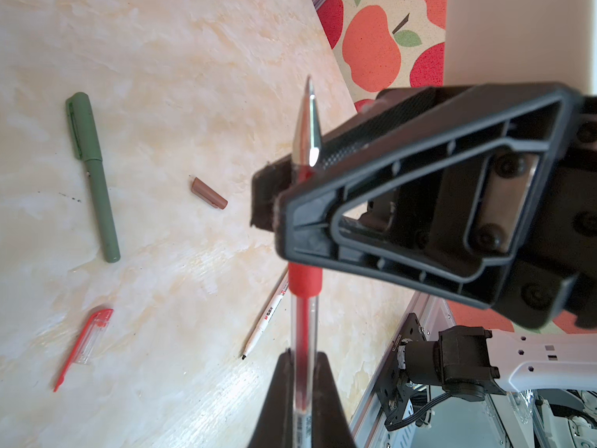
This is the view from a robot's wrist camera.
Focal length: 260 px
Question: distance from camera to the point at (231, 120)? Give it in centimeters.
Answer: It's about 34.7 cm away.

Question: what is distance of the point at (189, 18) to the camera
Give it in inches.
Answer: About 13.5 in.

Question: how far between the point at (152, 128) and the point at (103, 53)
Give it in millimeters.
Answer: About 78 mm, straight-line.

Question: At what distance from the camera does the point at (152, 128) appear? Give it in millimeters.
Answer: 269 mm from the camera.

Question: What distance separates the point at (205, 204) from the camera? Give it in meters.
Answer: It's about 0.289 m away.

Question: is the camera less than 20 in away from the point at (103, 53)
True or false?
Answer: True

